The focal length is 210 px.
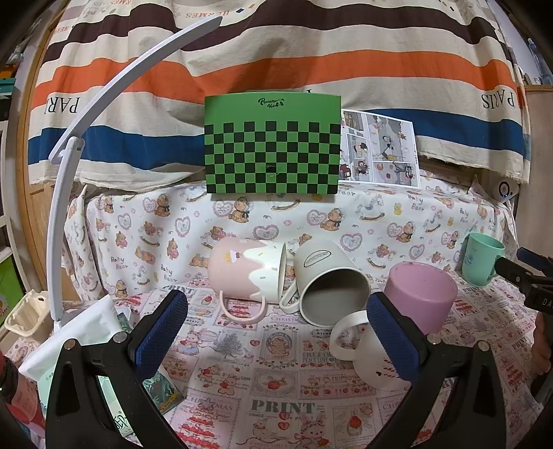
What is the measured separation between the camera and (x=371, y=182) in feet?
1.186

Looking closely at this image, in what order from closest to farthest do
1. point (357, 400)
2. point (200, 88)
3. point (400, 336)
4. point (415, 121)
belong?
point (400, 336)
point (357, 400)
point (200, 88)
point (415, 121)

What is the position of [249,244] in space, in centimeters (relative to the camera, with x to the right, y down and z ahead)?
(-3.2, 1.7, 26.3)

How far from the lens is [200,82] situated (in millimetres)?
272

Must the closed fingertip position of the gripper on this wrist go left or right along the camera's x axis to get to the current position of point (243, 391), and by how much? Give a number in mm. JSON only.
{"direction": "left", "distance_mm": 27}

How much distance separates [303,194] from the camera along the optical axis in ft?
0.932

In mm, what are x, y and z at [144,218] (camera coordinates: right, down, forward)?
(-215, -21, 304)

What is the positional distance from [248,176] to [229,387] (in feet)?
0.775

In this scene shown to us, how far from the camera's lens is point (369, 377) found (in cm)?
14.5

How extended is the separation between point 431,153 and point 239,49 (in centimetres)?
42.0

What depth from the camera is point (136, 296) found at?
266 millimetres

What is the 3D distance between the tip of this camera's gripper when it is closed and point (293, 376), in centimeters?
10.9

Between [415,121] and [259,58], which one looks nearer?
[259,58]

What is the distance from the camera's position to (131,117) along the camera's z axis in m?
0.249

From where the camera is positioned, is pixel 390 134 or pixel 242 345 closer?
pixel 242 345

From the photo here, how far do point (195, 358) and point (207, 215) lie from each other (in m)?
0.189

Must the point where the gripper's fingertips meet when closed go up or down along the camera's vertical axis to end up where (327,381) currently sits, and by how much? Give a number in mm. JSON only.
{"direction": "down", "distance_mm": 105}

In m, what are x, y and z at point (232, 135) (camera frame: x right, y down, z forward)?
(-0.052, -0.117, 0.238)

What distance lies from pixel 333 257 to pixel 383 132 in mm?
308

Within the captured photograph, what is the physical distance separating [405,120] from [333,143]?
0.285m

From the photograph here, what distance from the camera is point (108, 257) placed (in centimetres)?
30.7

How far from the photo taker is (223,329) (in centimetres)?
22.5

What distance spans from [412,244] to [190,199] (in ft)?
1.189

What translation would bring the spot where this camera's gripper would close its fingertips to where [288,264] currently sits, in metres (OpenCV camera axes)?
(0.021, 0.017, 0.189)

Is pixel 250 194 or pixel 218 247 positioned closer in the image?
pixel 218 247

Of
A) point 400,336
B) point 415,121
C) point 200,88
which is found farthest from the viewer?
point 415,121

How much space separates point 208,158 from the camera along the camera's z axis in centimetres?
25.0
